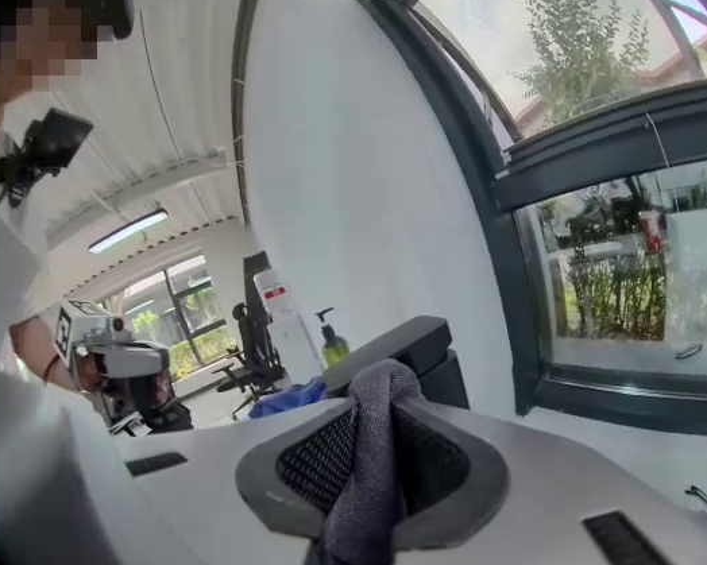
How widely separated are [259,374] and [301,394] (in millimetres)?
2017

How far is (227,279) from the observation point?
3470 mm

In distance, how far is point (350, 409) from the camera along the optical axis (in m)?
0.086

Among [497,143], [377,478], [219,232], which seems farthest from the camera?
[219,232]

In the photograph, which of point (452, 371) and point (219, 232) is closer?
point (452, 371)

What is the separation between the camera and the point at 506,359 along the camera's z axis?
0.407m

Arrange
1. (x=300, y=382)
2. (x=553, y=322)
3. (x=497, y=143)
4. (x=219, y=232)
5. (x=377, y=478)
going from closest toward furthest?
1. (x=377, y=478)
2. (x=497, y=143)
3. (x=553, y=322)
4. (x=300, y=382)
5. (x=219, y=232)

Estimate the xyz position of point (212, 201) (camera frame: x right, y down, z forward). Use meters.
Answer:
(-2.215, -1.282, 2.824)

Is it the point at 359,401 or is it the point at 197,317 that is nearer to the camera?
the point at 359,401

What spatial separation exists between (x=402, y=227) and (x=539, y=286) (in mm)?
454

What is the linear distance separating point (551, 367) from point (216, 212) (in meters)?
4.382

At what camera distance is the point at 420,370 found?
130mm

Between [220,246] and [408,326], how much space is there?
13.926ft

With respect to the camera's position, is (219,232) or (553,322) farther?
(219,232)

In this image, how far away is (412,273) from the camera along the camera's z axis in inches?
14.41

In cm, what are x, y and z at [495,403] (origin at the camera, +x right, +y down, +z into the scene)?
(36.9, 31.7, 40.3)

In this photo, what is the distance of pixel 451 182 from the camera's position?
38.5cm

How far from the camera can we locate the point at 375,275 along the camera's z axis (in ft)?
1.572

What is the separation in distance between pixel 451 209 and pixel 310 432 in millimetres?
433

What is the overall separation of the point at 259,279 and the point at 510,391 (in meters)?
1.898

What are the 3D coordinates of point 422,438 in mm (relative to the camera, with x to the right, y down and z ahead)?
(28, 65, 67)

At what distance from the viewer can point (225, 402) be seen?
7.992ft

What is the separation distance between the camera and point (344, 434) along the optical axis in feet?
0.266
